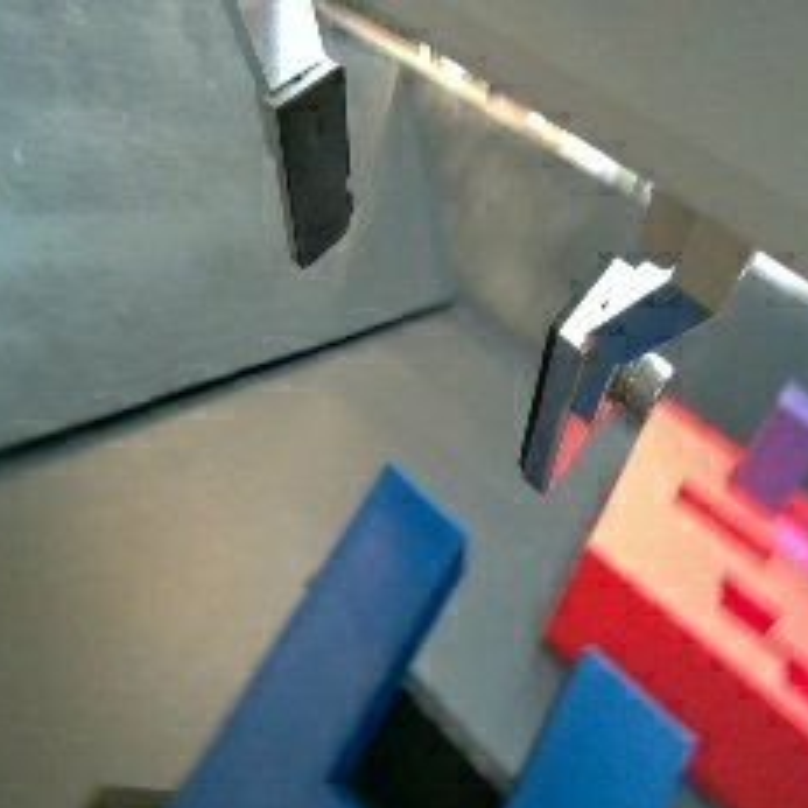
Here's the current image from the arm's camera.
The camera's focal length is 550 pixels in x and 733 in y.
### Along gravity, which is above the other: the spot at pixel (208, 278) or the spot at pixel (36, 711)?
The spot at pixel (208, 278)

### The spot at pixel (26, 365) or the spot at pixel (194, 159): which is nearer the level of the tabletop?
The spot at pixel (26, 365)

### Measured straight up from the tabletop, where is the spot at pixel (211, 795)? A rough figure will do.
4 cm

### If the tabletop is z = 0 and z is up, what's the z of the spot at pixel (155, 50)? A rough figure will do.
12 cm

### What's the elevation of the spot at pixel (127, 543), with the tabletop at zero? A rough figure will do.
0 cm

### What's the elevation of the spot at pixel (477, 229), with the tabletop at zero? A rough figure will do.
6 cm

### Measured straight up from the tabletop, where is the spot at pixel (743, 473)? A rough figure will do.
6 cm

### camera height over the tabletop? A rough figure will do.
18 cm

